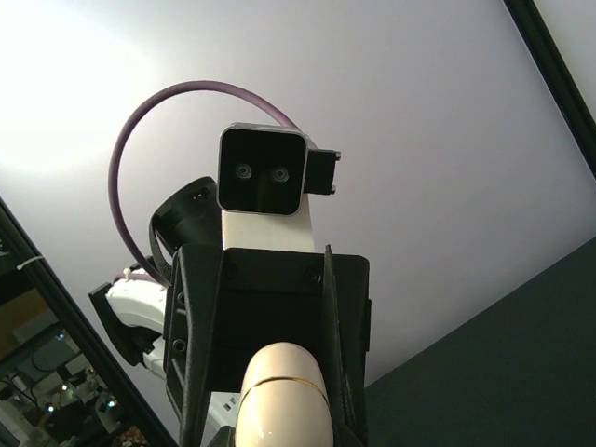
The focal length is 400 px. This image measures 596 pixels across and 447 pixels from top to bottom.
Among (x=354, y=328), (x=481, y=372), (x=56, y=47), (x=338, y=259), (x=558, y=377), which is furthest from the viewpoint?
(x=56, y=47)

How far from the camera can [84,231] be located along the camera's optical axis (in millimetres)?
724

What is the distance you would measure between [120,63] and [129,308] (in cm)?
48.0

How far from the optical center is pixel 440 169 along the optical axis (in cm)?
79.1

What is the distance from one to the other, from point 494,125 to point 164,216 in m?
0.731

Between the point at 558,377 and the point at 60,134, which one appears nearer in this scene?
the point at 558,377

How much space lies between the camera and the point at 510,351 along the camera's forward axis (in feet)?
2.048

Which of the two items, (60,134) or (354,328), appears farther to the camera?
(60,134)

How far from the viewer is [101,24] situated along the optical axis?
69.9 centimetres

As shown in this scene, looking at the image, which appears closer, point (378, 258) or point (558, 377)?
point (558, 377)

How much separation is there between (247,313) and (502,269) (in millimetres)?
763

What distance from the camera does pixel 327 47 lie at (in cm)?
74.8

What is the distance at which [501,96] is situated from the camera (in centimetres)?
79.9

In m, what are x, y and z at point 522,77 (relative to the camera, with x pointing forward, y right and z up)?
(0.803, 0.436, 0.283)

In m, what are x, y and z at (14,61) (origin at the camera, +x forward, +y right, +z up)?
(0.688, -0.507, 0.289)

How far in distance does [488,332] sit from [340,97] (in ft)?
1.603

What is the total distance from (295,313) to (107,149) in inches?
25.84

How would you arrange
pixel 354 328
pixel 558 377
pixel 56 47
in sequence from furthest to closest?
pixel 56 47, pixel 558 377, pixel 354 328

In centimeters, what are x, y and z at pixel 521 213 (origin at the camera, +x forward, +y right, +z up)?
(81.6, 43.9, 1.9)

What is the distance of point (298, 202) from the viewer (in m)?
0.204

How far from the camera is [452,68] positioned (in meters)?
0.782

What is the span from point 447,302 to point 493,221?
183mm

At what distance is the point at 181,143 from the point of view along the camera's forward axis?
0.730 m
